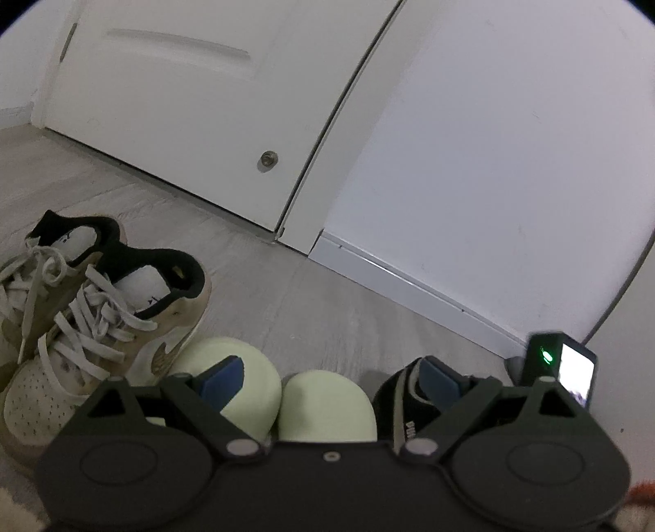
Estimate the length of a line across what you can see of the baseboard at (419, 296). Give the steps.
Real span ≈ 5.7 cm
Edges: (413, 310), (426, 285)
Span in the image = √((426 - 413)² + (310 - 285)²) = 28 px
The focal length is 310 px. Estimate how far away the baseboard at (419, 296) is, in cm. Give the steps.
Distance = focal length × real span / span in the image = 310 × 5.7 / 28 = 63.1 cm
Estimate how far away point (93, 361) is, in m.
0.151
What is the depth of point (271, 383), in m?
0.271
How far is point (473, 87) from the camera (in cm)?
42.8
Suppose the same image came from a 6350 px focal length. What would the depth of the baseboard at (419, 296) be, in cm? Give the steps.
Distance = focal length × real span / span in the image = 6350 × 5.7 / 28 = 1292.7 cm
